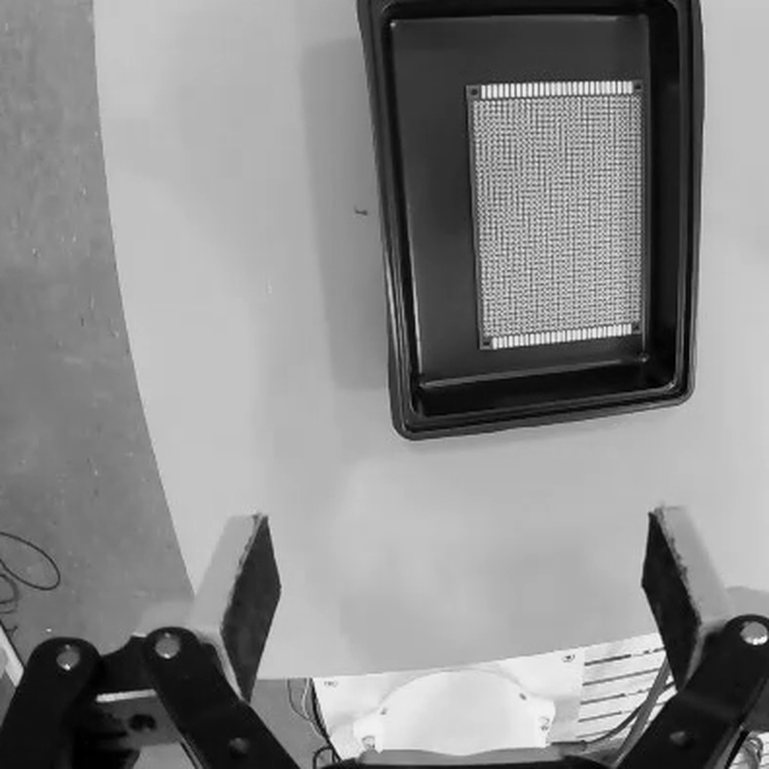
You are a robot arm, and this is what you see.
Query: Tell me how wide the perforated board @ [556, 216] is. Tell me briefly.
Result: Maybe 8.0 centimetres.
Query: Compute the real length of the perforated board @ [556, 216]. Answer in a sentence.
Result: My estimate is 11.9 centimetres.
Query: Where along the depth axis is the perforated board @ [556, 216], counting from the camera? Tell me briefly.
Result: 30.6 centimetres from the camera.
